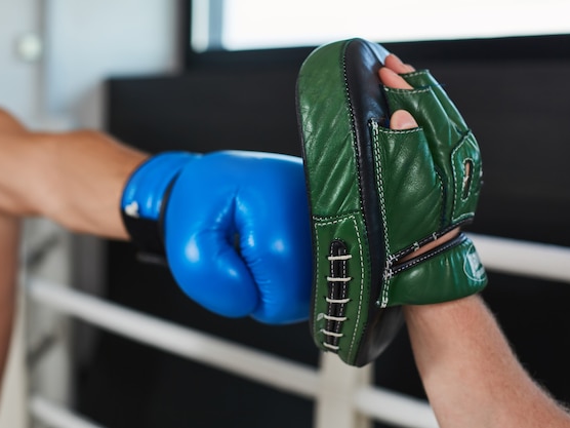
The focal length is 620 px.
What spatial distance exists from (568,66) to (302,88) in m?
0.52

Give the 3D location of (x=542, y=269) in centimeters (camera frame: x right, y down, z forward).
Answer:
(30, 6, 71)

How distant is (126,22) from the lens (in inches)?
60.4

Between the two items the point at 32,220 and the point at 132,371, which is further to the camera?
the point at 132,371

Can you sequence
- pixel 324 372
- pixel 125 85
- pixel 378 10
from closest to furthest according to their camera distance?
pixel 324 372 → pixel 378 10 → pixel 125 85

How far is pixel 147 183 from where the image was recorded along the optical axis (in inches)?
26.7

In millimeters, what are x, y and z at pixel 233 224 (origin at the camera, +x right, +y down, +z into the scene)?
(-52, 10, 620)

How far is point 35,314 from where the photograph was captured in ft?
4.57

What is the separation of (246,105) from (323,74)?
750mm

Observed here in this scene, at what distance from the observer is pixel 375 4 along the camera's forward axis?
1.26 meters

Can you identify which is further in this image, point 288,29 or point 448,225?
point 288,29

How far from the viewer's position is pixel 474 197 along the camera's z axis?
61 centimetres

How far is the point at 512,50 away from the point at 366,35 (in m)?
0.33

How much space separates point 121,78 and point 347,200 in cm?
109

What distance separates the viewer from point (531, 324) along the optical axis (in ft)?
3.11

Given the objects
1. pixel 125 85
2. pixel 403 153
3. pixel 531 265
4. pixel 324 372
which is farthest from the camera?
pixel 125 85

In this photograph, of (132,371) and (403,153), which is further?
(132,371)

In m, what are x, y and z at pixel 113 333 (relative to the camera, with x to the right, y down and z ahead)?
(-0.44, 0.30, 1.57)

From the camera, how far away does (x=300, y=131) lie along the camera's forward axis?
53cm

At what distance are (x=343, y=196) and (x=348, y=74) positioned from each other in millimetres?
104

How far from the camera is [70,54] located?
150cm

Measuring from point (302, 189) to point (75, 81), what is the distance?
1.07 m

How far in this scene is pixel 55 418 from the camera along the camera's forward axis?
127cm
